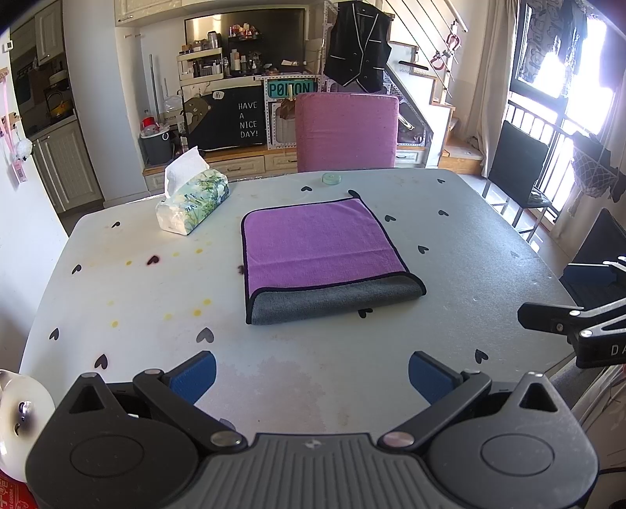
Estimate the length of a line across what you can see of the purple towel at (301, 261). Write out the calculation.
True size ≈ 29.4 cm
Endpoints: (244, 269), (395, 249)
Size in the image = √((395 - 244)² + (269 - 249)²) = 152 px
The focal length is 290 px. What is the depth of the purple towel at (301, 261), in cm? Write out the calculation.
Distance = focal length × true size / size in the image = 290 × 29.4 / 152 = 56.1 cm
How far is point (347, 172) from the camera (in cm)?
79.1
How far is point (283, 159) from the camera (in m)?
2.150
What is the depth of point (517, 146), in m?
1.341
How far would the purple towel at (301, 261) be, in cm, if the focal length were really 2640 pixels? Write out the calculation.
Distance = focal length × true size / size in the image = 2640 × 29.4 / 152 = 510.6 cm
